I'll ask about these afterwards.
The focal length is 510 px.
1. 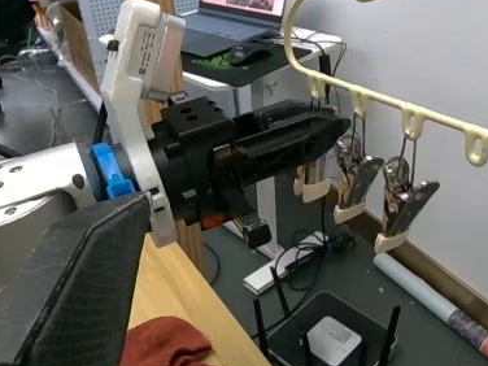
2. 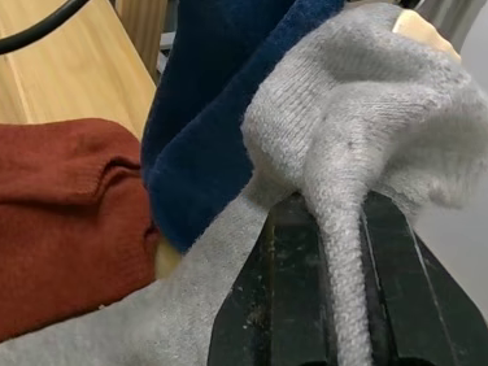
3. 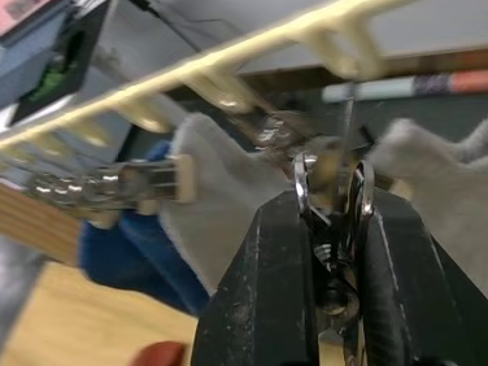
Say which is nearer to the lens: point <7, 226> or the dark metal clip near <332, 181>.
The dark metal clip near <332, 181>
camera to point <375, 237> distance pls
0.080 meters
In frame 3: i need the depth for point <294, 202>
0.088 meters
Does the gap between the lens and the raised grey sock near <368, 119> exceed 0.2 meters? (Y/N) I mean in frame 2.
N
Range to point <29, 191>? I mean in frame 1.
0.222 meters
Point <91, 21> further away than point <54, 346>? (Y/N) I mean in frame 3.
Y
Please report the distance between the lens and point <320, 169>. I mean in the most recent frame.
0.098 meters
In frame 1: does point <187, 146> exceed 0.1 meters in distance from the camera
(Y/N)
Y
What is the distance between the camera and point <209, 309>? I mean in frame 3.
0.073 meters
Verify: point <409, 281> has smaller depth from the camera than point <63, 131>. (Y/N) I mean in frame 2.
Y
